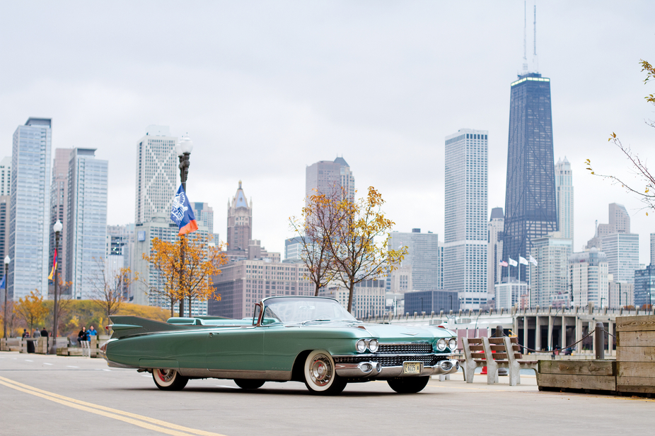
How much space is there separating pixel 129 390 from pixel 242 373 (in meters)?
2.25

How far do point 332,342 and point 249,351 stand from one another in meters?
1.41

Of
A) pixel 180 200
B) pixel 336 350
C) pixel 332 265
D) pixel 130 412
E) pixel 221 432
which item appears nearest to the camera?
pixel 221 432

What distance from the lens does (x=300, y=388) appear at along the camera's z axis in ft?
43.3

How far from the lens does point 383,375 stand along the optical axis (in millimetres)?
10453

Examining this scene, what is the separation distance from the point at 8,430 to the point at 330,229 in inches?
1056

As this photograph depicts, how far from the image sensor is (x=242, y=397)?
35.8ft

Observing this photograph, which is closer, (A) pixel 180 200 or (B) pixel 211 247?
(A) pixel 180 200

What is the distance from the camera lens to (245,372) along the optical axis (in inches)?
447

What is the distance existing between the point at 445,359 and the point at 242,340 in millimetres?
2708

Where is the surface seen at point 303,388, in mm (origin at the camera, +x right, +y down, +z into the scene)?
(-377, 2636, 13172)

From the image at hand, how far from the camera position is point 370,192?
32.6 meters

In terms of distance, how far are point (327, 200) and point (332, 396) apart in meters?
22.9

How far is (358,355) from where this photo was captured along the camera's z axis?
33.7 ft

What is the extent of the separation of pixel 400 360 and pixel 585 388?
290 centimetres

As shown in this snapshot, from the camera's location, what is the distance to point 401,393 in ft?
38.1

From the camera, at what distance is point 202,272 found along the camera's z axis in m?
40.2

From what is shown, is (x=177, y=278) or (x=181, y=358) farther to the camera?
(x=177, y=278)

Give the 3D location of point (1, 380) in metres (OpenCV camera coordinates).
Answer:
(-5.79, 2.88, 15.10)

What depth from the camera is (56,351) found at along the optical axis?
41719mm

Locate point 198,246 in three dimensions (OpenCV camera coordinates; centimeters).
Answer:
(-652, 146, 4300)

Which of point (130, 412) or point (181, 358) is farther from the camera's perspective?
point (181, 358)

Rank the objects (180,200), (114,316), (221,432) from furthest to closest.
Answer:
(180,200), (114,316), (221,432)
